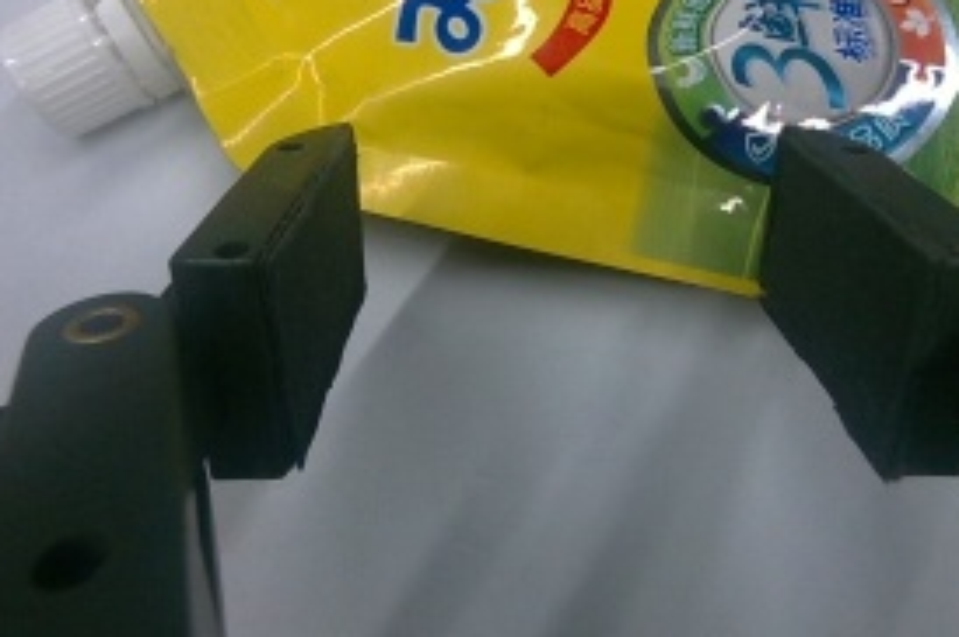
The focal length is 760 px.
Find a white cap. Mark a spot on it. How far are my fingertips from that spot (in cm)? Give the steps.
Where the fingertips would meet: at (551, 184), depth ~ 10.8 cm
White cap: at (82, 50), depth ~ 11.4 cm
Forward = object depth - fingertip depth = 11.4 - 10.8 = 0.6 cm
Right of the fingertips ~ -7.1 cm
Down from the fingertips ~ -2.1 cm
Straight-line distance = sqrt(forward**2 + right**2 + down**2) = sqrt(0.6**2 + (-7.1)**2 + (-2.1)**2) = 7.4 cm
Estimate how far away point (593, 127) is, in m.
0.109
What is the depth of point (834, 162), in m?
0.086
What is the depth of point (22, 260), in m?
0.118
